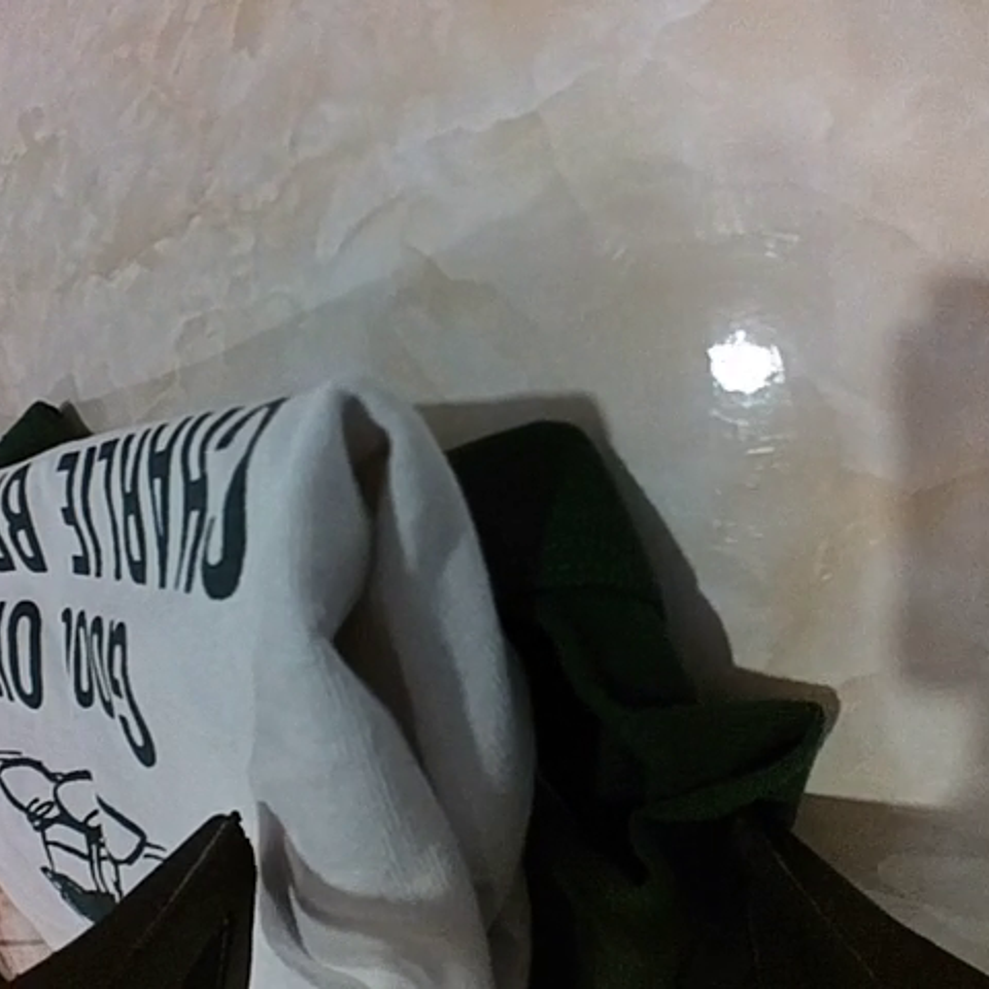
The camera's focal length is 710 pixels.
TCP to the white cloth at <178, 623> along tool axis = 0.03 m
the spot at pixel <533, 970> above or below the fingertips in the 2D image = Below
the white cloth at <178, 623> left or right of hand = Left
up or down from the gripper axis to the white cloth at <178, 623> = Up
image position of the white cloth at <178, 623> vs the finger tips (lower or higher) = Higher
